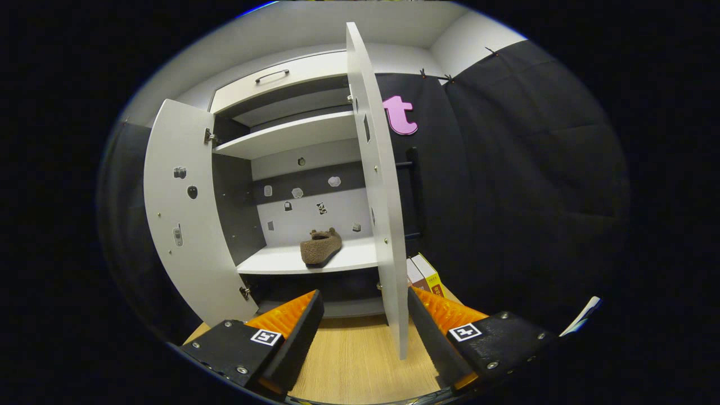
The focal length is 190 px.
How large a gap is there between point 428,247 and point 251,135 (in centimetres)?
101.1

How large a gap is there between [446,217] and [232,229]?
101.5 cm

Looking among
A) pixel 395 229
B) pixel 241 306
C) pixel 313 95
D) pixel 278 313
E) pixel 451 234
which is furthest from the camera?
pixel 451 234

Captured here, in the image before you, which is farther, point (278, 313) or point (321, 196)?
point (321, 196)

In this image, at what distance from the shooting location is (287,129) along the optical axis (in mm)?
475

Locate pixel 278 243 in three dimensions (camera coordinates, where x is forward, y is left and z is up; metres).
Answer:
(0.761, 0.385, -0.195)

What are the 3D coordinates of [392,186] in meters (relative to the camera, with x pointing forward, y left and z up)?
(0.186, -0.034, 0.025)

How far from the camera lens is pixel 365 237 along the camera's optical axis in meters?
0.72

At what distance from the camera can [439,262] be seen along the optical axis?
0.94 m

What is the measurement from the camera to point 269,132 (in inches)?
18.08

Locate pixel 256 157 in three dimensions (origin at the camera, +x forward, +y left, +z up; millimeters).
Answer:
(687, 473, 253)

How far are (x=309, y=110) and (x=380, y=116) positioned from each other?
66.1 centimetres

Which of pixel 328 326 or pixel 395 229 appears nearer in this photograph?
pixel 395 229

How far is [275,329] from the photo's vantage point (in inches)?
3.11

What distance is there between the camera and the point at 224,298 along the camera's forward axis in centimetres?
36.2

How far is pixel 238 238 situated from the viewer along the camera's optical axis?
21.72 inches

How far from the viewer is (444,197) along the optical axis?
90.7 centimetres

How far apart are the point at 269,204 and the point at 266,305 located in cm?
49.0

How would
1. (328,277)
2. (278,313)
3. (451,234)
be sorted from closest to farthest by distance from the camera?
1. (278,313)
2. (328,277)
3. (451,234)

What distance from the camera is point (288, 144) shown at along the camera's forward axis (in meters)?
0.64

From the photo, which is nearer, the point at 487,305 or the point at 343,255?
the point at 343,255

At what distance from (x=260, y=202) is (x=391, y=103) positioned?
0.92 m

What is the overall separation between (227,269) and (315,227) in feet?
1.39
